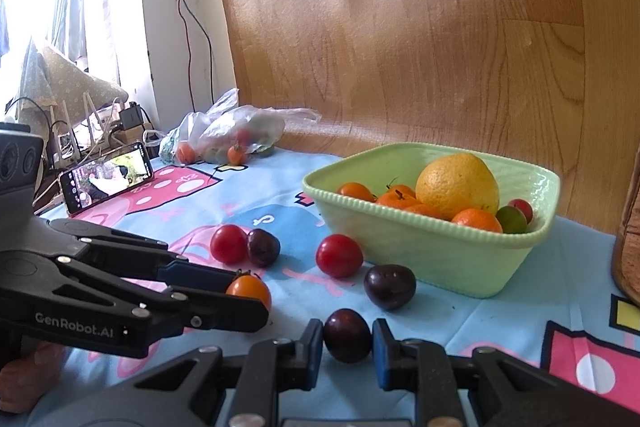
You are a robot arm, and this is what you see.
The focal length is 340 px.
If the robot picked up the red cherry tomato at pixel column 340, row 258, which way would it have to carry it in the image to reach the large yellow-orange citrus at pixel column 457, row 182, down or up?
up
The phone at pixel column 92, row 182 stays put while the large yellow-orange citrus at pixel column 457, row 182 is moved to it. Is that move closer to the camera or farther from the camera?
farther
In the robot's view, is the red cherry tomato at pixel column 340, row 258 narrower than 0.05 m?
yes
For a robot that picked up the phone at pixel column 92, row 182, which way would it carry it to reach the red cherry tomato at pixel column 340, row 258, left or right in the frame?
right
I need the red cherry tomato at pixel column 340, row 258 at the large yellow-orange citrus at pixel column 457, row 182. Do I move it left or right in the picture?
right
Is the red cherry tomato at pixel column 340, row 258 a place that the phone at pixel column 92, row 182 reaches by moving closer to the camera or farther from the camera?
closer
Picture-wise, does getting the phone at pixel column 92, row 182 to the red cherry tomato at pixel column 340, row 258 require moving it down or up?
down
